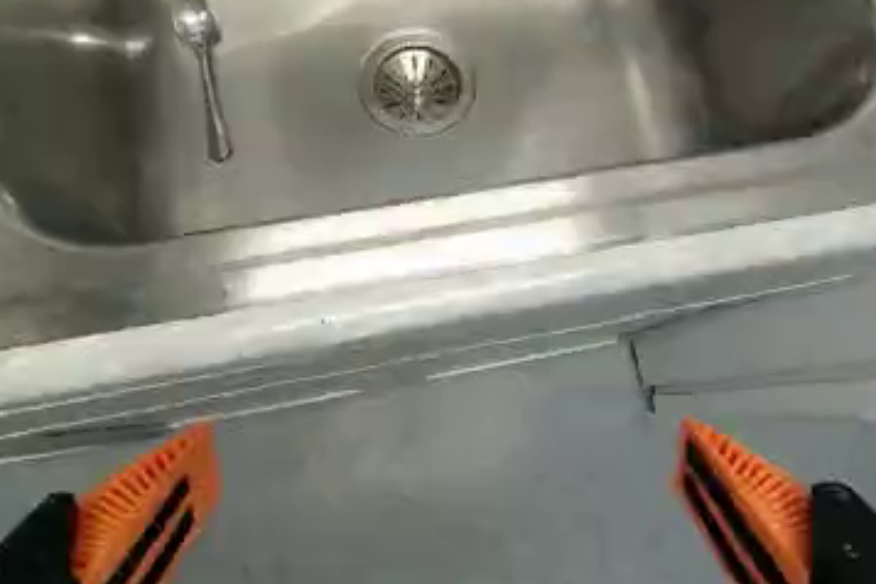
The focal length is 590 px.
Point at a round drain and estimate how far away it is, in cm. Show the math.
Location: (415, 94)
Opposite edges: (377, 50), (449, 127)
Apparent size = √((449 − 377)² + (127 − 50)²) = 105 px
True size ≈ 10.4 cm
Distance = focal length × true size ÷ apparent size = 590 × 10.4 ÷ 105 = 58.4 cm
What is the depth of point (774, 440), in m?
1.17
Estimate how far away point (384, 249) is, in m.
0.31
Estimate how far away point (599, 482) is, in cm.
110.8
